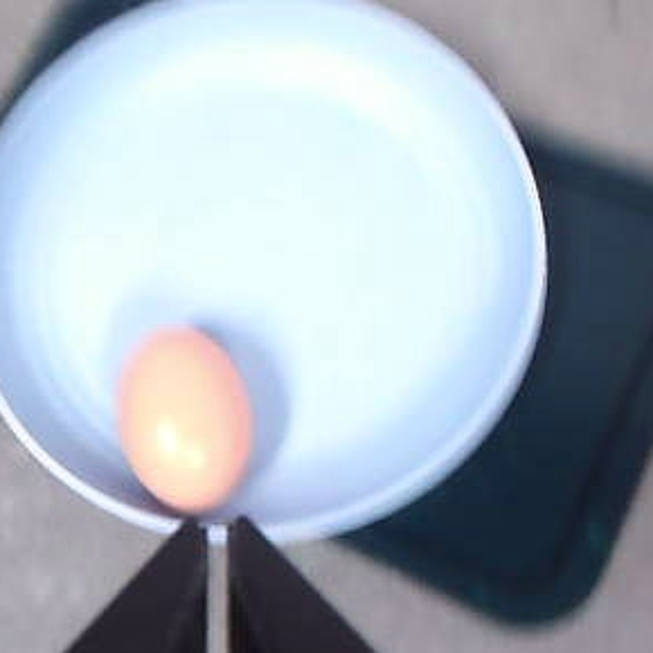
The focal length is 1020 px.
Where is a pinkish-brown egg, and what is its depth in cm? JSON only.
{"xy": [185, 417], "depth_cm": 31.8}
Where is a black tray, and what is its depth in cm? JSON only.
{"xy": [516, 532], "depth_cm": 33.5}
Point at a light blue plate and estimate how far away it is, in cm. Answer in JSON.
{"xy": [266, 165], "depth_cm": 38.2}
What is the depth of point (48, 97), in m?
0.377
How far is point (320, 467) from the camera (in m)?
0.342
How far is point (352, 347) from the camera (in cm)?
35.7
